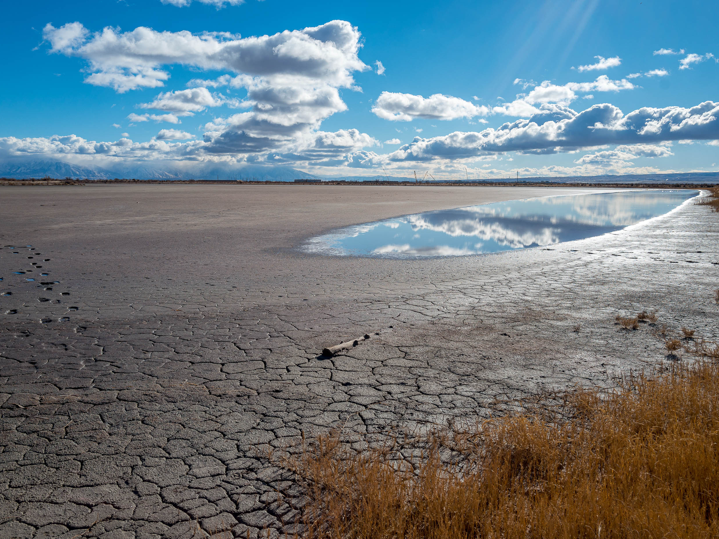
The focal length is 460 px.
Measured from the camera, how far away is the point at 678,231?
62.9 ft

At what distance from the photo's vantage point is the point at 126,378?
4.73 meters

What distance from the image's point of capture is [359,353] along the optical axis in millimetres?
5500

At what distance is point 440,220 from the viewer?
2415cm

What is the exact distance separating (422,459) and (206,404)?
203 centimetres

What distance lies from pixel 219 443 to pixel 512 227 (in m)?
19.5

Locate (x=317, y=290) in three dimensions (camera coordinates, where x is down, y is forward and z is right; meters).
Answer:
(0.40, 8.67, -0.79)

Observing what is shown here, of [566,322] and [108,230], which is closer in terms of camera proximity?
[566,322]

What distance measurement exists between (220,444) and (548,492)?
7.71 feet

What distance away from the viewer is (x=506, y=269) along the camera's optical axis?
10900 millimetres

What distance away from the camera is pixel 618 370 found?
494 cm

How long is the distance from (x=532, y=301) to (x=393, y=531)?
6.10m

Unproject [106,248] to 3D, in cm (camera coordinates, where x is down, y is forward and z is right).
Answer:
(-61, 1351, -738)

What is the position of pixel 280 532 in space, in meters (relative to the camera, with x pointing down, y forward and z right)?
(1.52, 2.67, -0.45)

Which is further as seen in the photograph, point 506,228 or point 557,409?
point 506,228

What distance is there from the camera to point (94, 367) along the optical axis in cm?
500

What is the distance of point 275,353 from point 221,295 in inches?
124

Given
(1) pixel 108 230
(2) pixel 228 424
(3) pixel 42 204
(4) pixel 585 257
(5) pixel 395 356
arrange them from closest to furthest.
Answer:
(2) pixel 228 424 → (5) pixel 395 356 → (4) pixel 585 257 → (1) pixel 108 230 → (3) pixel 42 204

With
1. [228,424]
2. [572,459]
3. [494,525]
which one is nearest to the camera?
[494,525]

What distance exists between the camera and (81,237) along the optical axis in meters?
15.9

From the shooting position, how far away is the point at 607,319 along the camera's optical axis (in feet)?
22.5

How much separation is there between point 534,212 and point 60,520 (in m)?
31.5

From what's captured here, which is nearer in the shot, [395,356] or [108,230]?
[395,356]
